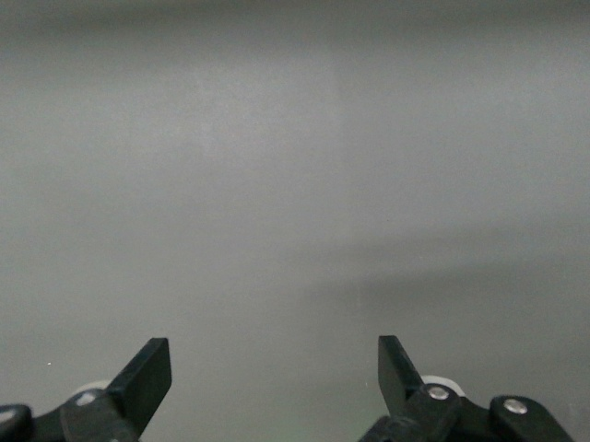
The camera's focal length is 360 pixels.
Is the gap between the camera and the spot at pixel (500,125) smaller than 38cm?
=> No
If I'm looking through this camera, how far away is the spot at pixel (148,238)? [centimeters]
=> 59.7
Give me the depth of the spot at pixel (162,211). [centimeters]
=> 58.9
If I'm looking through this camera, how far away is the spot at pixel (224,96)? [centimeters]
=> 55.6
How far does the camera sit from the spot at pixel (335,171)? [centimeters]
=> 57.2
